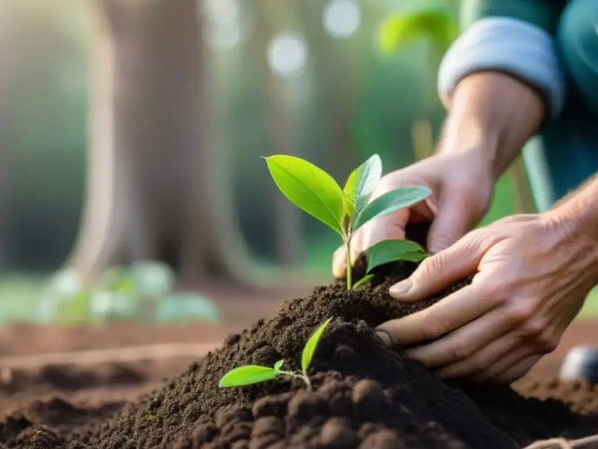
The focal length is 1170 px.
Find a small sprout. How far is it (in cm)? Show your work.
Pixel: (340, 199)
Endpoints: (270, 173), (425, 198)
Apparent size = sqrt((425 - 270)^2 + (198 - 173)^2) = 157 px
Physical size: about 10.5 cm
Depth = focal length * physical size / apparent size = 1170 * 10.5 / 157 = 78.2 cm
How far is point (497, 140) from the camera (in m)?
1.008
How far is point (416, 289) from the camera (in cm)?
80.4
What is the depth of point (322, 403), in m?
0.673
